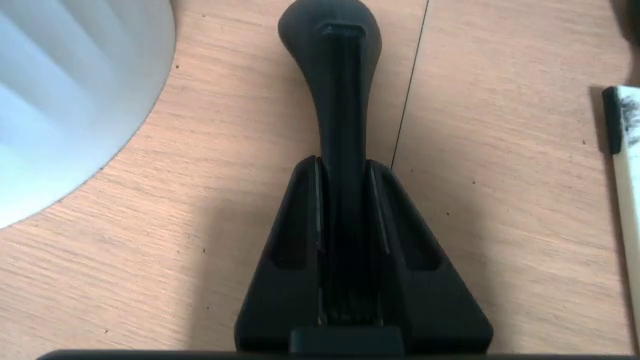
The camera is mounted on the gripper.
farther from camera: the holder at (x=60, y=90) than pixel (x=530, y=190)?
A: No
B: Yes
A

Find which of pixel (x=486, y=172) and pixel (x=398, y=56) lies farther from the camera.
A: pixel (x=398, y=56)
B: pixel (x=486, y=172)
A

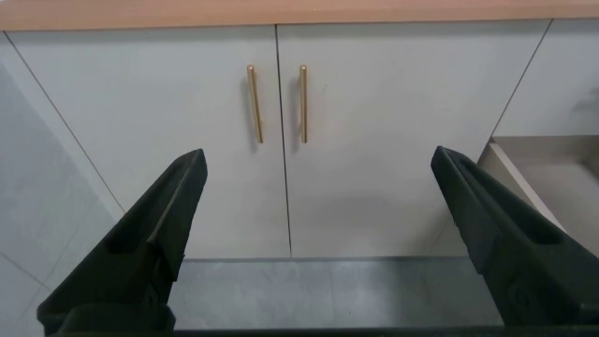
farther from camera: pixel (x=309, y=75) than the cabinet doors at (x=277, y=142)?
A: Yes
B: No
B

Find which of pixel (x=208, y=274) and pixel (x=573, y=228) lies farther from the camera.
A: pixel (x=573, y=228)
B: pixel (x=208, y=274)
B

